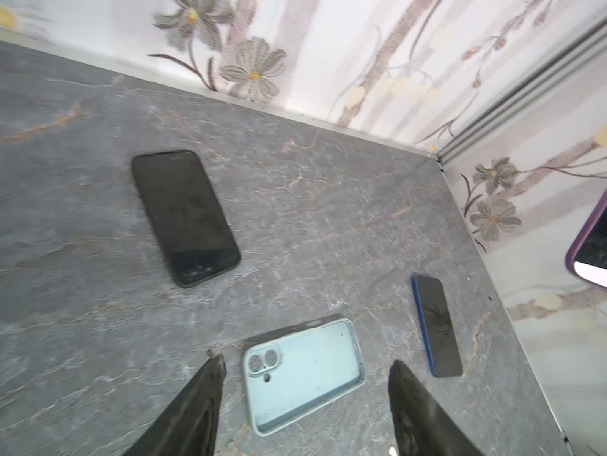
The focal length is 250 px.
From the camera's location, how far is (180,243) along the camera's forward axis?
0.27 metres

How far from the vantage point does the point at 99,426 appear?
198 mm

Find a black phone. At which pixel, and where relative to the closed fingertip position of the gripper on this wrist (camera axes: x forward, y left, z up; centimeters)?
(186, 217), offset (19.1, 13.1, 6.1)

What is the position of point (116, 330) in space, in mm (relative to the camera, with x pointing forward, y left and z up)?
(224, 163, -83)

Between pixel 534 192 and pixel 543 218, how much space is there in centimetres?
6.0

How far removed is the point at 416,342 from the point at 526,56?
1.969 feet

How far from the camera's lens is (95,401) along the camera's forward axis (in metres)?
0.20

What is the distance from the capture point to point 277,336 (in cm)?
29.1

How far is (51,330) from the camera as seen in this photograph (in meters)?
0.20

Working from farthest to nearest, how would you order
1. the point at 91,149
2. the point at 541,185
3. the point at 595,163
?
the point at 541,185 → the point at 595,163 → the point at 91,149

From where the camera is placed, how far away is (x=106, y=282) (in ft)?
0.77

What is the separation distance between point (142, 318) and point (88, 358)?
0.142ft

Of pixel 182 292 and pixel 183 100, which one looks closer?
pixel 182 292

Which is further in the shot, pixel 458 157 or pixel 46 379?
pixel 458 157

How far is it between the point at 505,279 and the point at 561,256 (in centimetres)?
12.0

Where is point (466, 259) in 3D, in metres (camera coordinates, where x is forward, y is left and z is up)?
(0.562, -0.363, -0.065)

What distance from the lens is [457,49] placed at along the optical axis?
1.549 ft

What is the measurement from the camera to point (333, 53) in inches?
16.56
